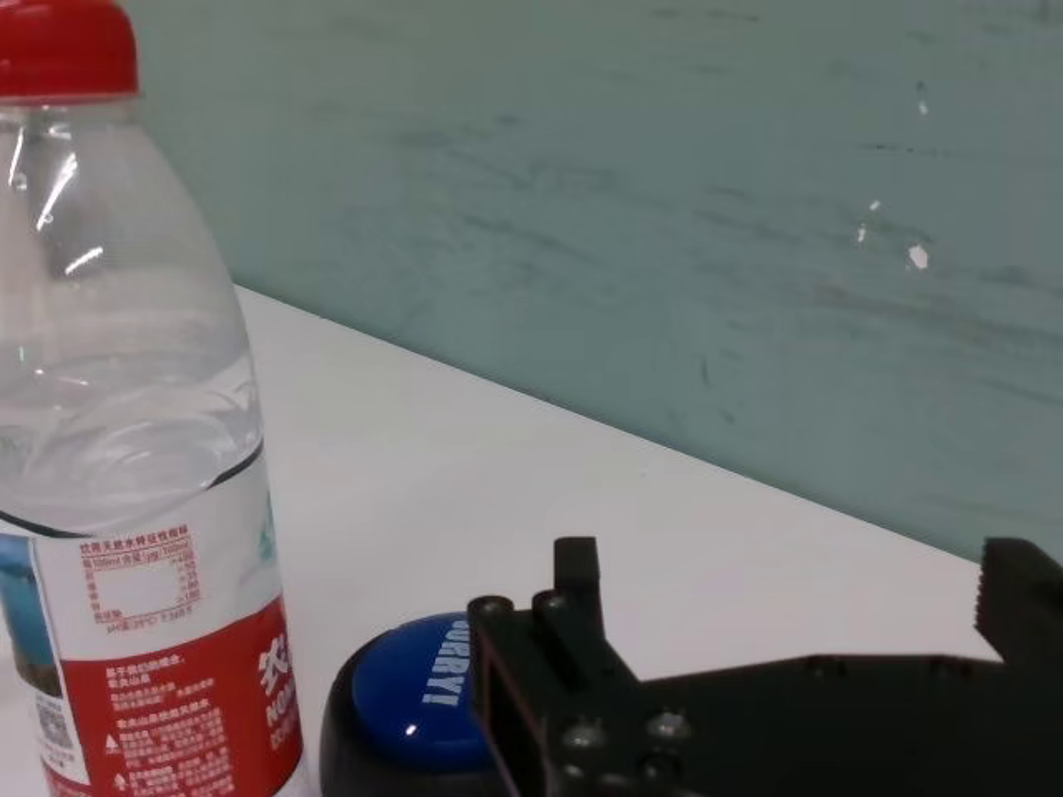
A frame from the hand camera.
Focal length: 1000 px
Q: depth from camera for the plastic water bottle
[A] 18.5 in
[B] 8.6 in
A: B
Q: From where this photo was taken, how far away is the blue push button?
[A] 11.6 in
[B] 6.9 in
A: A
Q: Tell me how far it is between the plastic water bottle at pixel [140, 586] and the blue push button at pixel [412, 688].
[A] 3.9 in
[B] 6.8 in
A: A
